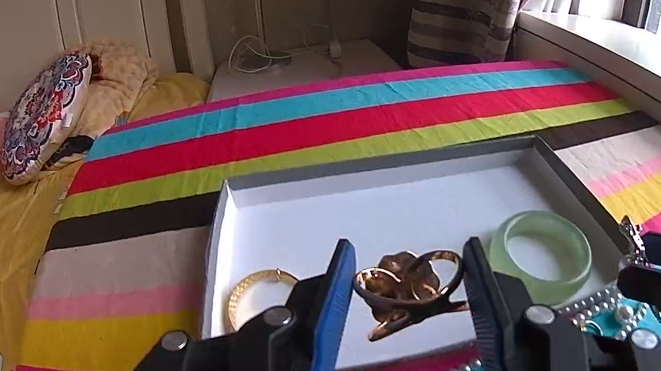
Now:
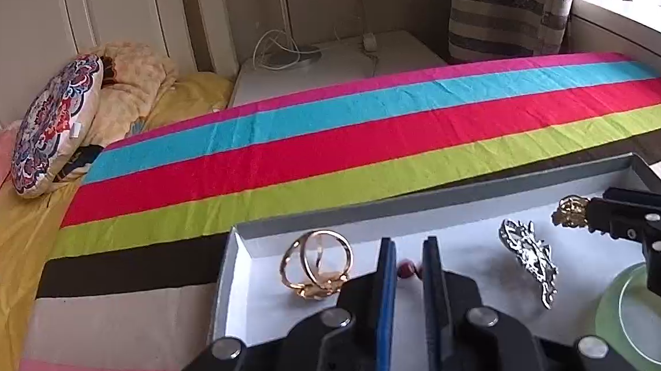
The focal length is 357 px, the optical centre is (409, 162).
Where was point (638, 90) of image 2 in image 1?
[564, 92]
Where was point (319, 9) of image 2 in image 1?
[291, 17]
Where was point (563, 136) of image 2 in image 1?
[485, 126]
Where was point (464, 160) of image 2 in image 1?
[400, 142]
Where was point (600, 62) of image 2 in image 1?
[533, 68]
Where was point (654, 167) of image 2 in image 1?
[561, 150]
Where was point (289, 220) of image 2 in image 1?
[270, 174]
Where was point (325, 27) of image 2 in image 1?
[295, 35]
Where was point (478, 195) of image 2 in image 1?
[404, 162]
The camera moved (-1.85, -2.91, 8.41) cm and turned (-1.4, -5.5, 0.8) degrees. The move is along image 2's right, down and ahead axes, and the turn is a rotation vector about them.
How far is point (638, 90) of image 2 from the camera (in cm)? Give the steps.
In image 1: (564, 92)
Lens distortion: too large to triangulate
Depth by eye ≈ 40.5 cm
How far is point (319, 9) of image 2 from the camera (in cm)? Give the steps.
In image 1: (291, 17)
Lens distortion: too large to triangulate
Depth by eye ≈ 94.4 cm
